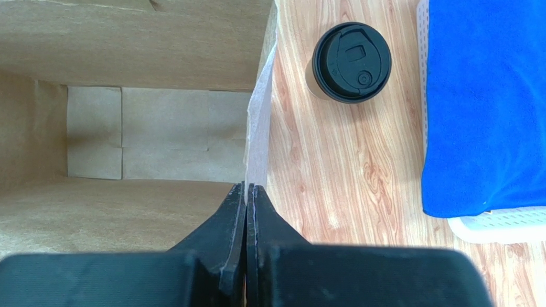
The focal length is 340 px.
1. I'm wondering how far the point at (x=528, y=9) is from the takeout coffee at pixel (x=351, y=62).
18.9 cm
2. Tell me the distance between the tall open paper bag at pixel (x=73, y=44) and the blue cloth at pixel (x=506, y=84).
40.7 cm
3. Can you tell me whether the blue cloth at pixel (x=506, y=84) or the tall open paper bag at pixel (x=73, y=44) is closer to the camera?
the tall open paper bag
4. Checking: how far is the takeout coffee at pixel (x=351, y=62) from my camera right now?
37.0 cm
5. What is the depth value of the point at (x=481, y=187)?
38.7 cm
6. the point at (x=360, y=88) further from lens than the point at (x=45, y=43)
yep
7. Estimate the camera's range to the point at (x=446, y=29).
37.6 cm
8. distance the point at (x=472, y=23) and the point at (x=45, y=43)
40.2 cm
